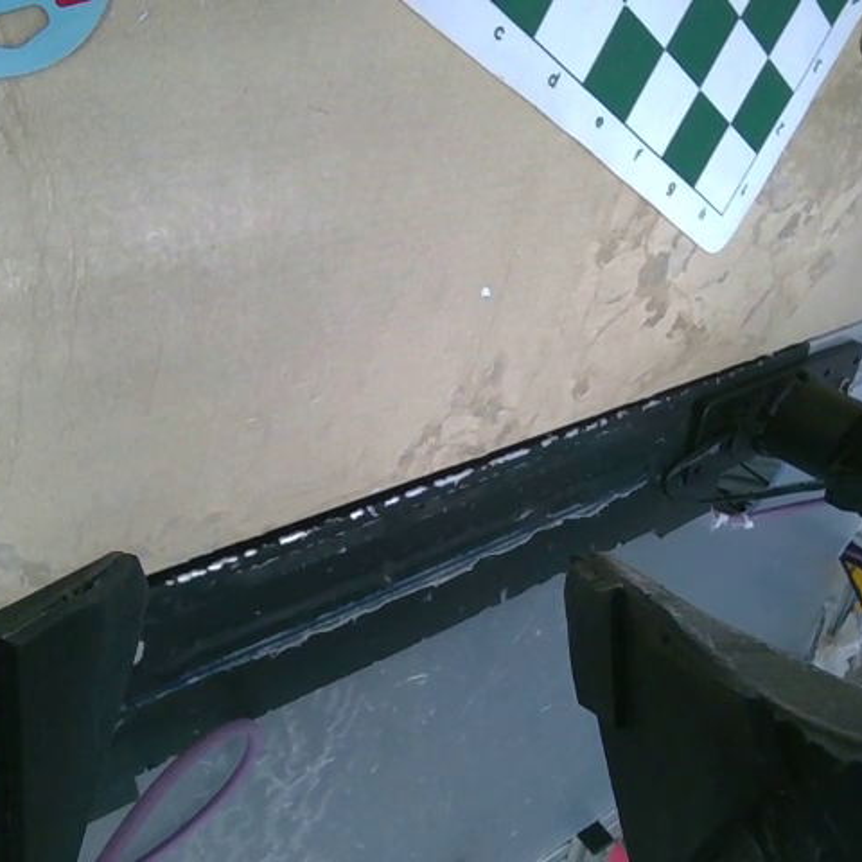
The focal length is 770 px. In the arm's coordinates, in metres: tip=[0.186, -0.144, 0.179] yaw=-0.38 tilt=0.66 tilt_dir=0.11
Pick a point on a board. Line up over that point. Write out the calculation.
Board: pixel (676, 81)
Where the gripper would land: (105, 301)
Gap right in the image ≈ 0.280 m
Gap up in the image ≈ 0.058 m
Image right, in the arm's axes = (cos(yaw), sin(yaw)) = (cos(-0.38), sin(-0.38)) = (0.929, -0.371)
Image up, in the arm's axes = (-sin(yaw), cos(yaw)) = (0.371, 0.929)
Move = gap right × image right + gap up × image up = 0.280 × (0.929, -0.371) + 0.058 × (0.371, 0.929) = (0.282, -0.050) m
Target = tip + move = (0.186, -0.144) + (0.282, -0.050) = (0.468, -0.194) m
Distance to move = √(0.282² + (-0.050)²) = 0.286 m
Already lined up (within 0.02 m)? 0.286 ≥ 0.02, so no
